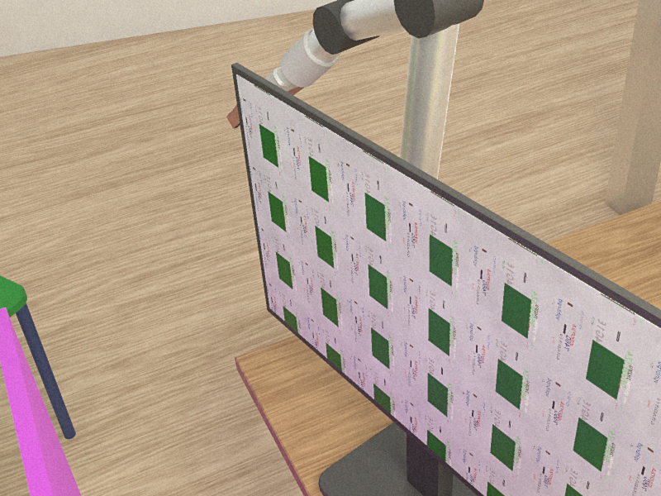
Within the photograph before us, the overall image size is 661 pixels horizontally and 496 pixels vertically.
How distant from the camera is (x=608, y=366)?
0.668 meters

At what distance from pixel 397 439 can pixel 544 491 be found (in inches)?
13.23

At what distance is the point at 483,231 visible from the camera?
28.34 inches

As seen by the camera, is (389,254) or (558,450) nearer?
(558,450)

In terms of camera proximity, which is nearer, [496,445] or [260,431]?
[496,445]

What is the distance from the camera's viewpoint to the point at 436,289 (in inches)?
32.17

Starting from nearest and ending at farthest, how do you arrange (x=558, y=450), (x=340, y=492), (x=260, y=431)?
(x=558, y=450), (x=340, y=492), (x=260, y=431)

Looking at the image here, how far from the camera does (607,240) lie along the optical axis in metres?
1.447

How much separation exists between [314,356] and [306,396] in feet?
0.255

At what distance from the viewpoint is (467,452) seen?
2.976 ft

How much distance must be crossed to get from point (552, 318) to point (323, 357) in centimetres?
45.3

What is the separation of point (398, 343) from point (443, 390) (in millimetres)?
71

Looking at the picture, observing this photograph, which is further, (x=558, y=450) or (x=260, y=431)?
(x=260, y=431)

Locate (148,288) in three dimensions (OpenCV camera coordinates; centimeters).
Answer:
(-53.1, 11.9, 250.9)

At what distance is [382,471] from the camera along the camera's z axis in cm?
109.7

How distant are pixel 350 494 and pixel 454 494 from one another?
12.9cm

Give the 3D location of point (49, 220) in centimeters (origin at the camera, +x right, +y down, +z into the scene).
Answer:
(-91.9, -9.0, 281.0)

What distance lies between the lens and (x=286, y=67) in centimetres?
130.3

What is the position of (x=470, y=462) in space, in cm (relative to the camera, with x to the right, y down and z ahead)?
(14.8, 22.7, 91.1)

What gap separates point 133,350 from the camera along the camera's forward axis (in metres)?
2.314

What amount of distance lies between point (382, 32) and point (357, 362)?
418 millimetres

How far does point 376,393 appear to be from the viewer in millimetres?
1022

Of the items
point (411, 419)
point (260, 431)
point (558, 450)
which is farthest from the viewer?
point (260, 431)
